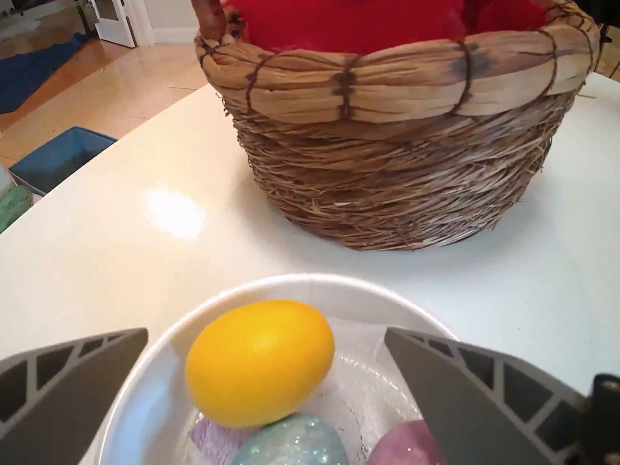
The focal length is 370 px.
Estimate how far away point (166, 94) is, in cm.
233.1
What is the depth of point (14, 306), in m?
0.232
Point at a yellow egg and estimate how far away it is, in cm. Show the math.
Position in the image: (260, 359)
Edge pixels: (187, 387), (333, 338)
Size in pixels = √((333 − 187)² + (387 − 338)²) = 154 px
Real size ≈ 5.1 cm
Distance from the camera = focal length × real size ÷ size in pixels = 370 × 5.1 ÷ 154 = 12.3 cm
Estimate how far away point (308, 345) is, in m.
0.119
